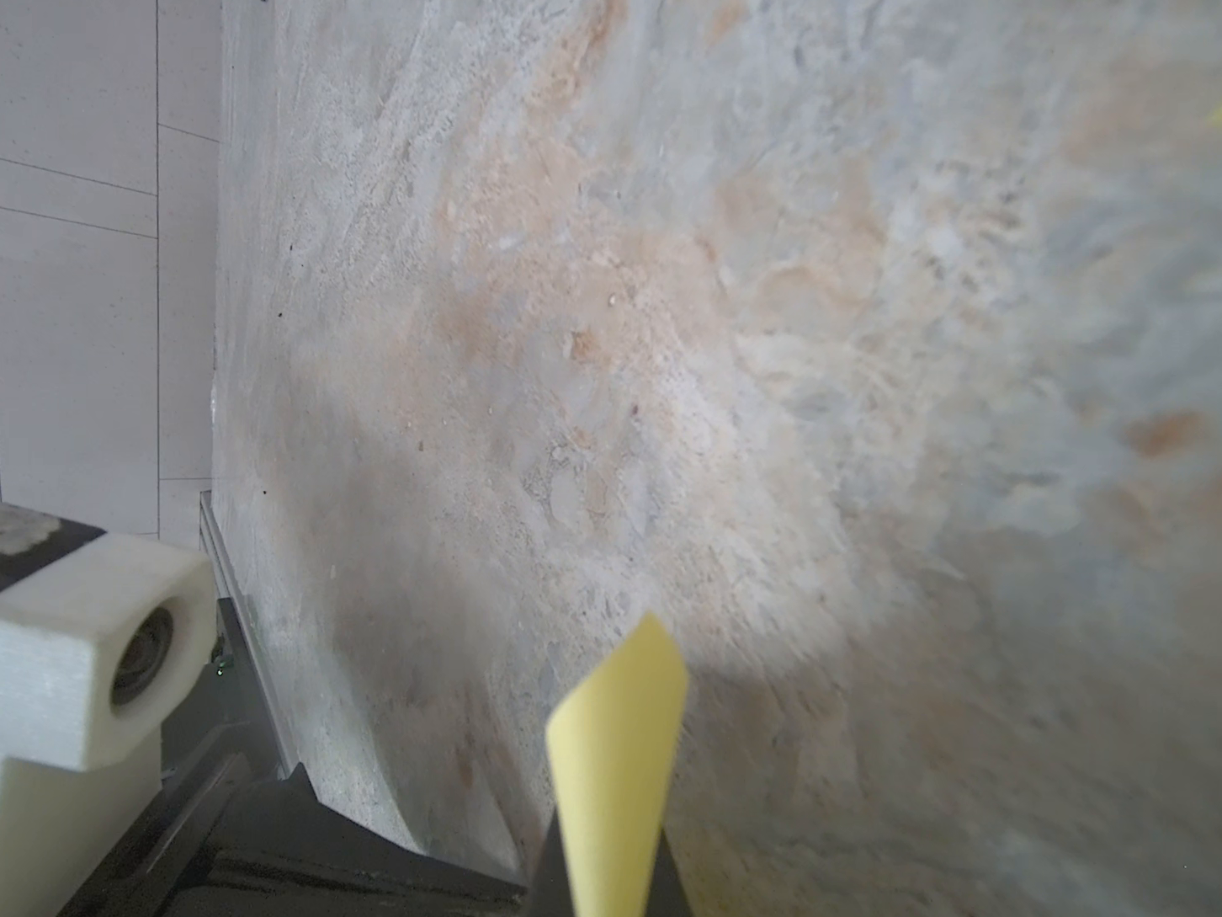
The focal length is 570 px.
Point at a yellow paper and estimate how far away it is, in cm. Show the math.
Pixel: (638, 731)
Opposite edges: (550, 763), (668, 785)
Size in the image = √((668 - 550)² + (785 - 763)²) = 120 px
Real size ≈ 1.7 cm
Distance = focal length · real size / size in the image = 570 · 1.7 / 120 = 8.1 cm
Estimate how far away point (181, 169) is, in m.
0.577
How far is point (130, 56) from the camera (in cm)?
53.5
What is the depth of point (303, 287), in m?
0.309
